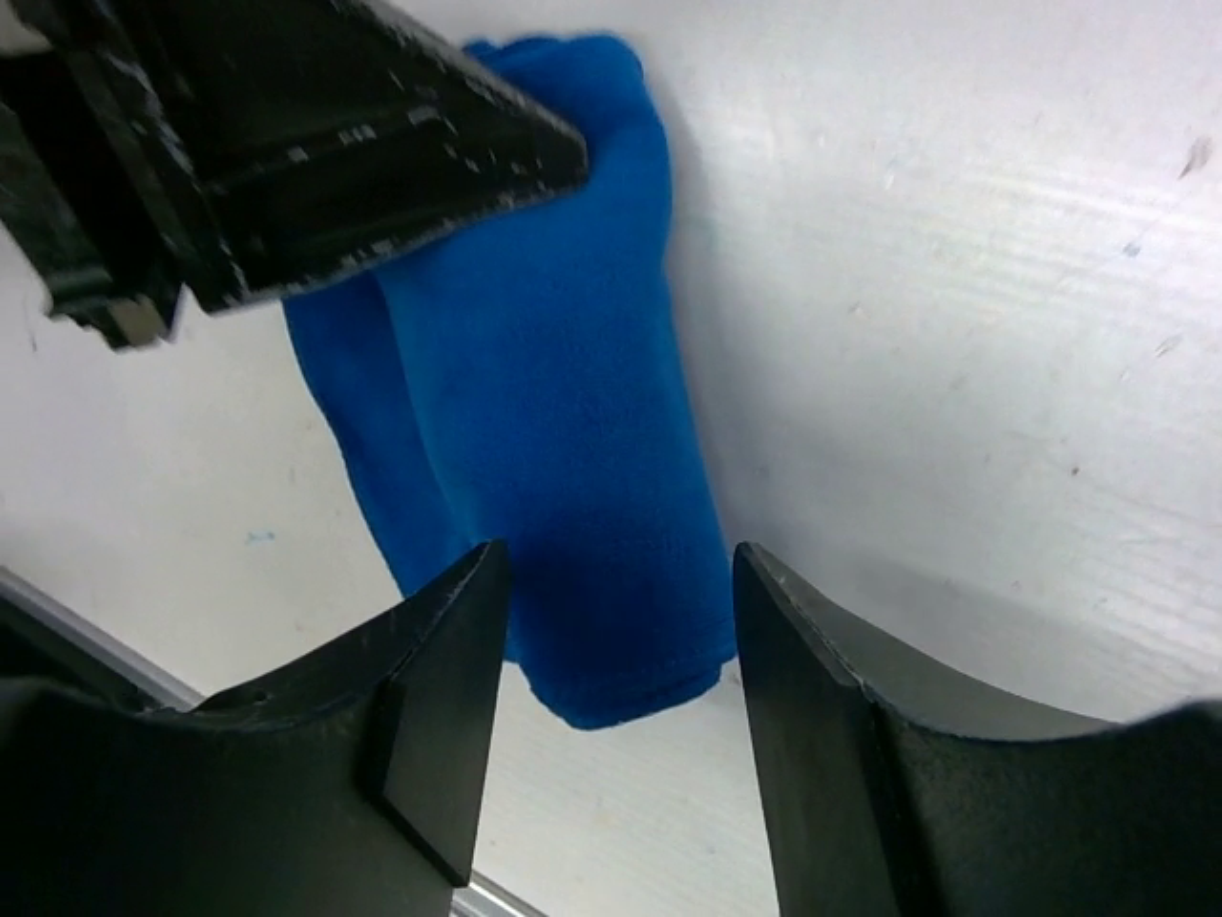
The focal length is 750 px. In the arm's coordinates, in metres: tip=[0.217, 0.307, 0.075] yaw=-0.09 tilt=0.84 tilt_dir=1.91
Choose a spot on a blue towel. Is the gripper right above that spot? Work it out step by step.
Blue towel: at (493, 377)
Going straight down, the gripper lands at: (655, 542)
Gap right in the image ≈ -0.035 m
Gap up in the image ≈ 0.036 m
Image right, in the arm's axes = (cos(yaw), sin(yaw)) = (cos(-0.09), sin(-0.09)) = (0.996, -0.090)
Image up, in the arm's axes = (-sin(yaw), cos(yaw)) = (0.090, 0.996)
Move = gap right × image right + gap up × image up = -0.035 × (0.996, -0.090) + 0.036 × (0.090, 0.996) = (-0.032, 0.039) m
New position = tip + move = (0.217, 0.307) + (-0.032, 0.039) = (0.185, 0.346) m
Distance to move = √((-0.032)² + 0.039²) = 0.050 m
Lined up (within 0.02 m)? 0.050 ≥ 0.02, so no
